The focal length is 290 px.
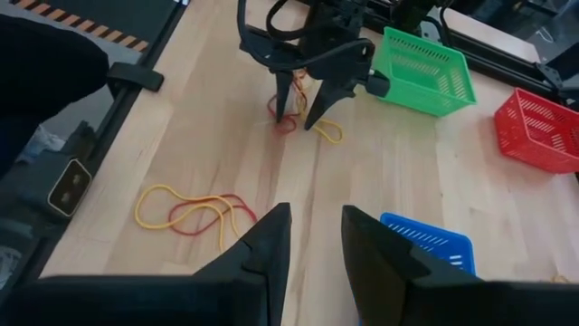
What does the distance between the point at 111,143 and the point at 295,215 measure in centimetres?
21.3

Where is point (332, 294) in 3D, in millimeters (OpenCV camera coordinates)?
(44, 138, 307)

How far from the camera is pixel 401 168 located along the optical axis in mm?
412

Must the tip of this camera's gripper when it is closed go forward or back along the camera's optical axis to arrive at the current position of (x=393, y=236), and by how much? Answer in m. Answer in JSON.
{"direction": "back", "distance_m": 0.031}

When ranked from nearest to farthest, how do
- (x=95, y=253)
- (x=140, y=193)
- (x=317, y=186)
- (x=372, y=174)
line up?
(x=95, y=253) → (x=140, y=193) → (x=317, y=186) → (x=372, y=174)

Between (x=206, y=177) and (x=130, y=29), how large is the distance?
4.516ft

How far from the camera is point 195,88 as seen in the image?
372 mm

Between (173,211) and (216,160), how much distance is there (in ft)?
0.241

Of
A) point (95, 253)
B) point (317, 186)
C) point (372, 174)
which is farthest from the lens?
point (372, 174)

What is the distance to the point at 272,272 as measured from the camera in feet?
0.207

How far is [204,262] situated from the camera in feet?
0.935

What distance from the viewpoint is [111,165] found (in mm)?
300

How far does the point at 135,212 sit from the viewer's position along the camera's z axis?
28.6cm

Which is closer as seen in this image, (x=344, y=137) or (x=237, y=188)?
(x=237, y=188)

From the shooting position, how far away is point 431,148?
447 mm

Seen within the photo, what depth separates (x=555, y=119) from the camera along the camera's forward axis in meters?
0.527

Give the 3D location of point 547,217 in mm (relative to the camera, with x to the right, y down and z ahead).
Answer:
(406, 86, 457)

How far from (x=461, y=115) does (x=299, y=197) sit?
352mm

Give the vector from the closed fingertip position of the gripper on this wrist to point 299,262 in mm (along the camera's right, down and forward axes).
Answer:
(-1, 87, 203)

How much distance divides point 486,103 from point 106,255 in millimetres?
634

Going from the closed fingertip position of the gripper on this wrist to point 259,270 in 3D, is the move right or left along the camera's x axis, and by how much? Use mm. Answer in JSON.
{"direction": "left", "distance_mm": 17}

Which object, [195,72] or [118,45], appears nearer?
[195,72]

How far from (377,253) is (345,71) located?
257 mm

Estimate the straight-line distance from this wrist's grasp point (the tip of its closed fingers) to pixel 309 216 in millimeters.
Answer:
234

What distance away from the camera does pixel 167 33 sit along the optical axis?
1.301 feet

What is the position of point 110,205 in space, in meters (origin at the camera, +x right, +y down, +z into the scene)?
(-0.175, 0.040, 0.283)

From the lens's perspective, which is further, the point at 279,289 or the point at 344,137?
the point at 344,137
